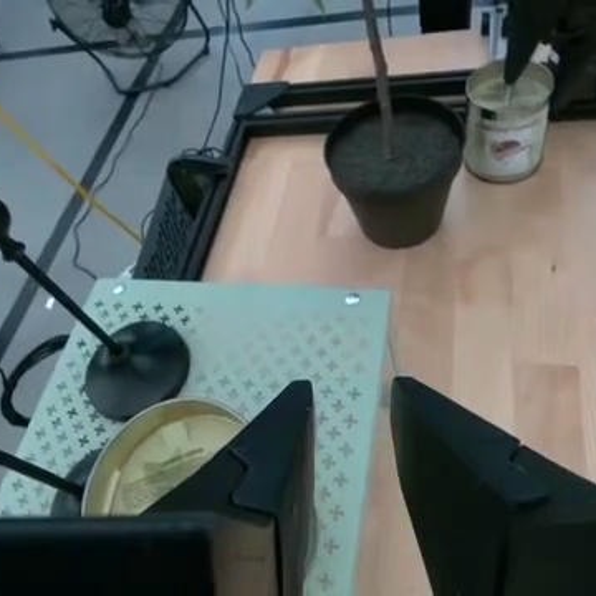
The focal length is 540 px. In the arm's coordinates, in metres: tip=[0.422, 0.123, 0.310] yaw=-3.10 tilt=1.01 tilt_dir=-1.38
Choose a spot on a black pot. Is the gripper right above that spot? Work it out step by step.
Black pot: pixel (393, 166)
Going straight down, the gripper lands: below the image
Offset right in the image ≈ 0.024 m
Offset up in the image ≈ 0.315 m
Image right, in the arm's axes = (cos(yaw), sin(yaw)) = (cos(-3.10), sin(-3.10)) = (-0.999, -0.042)
Image up, in the arm's axes = (-sin(yaw), cos(yaw)) = (0.042, -0.999)
Move = offset right × image right + offset up × image up = 0.024 × (-0.999, -0.042) + 0.315 × (0.042, -0.999) = (-0.011, -0.316) m
New position = tip + move = (0.422, 0.123) + (-0.011, -0.316) = (0.411, -0.193) m
Length of the move = √((-0.011)² + (-0.316)²) = 0.316 m
Lined up (within 0.02 m)? 0.316 ≥ 0.02, so no
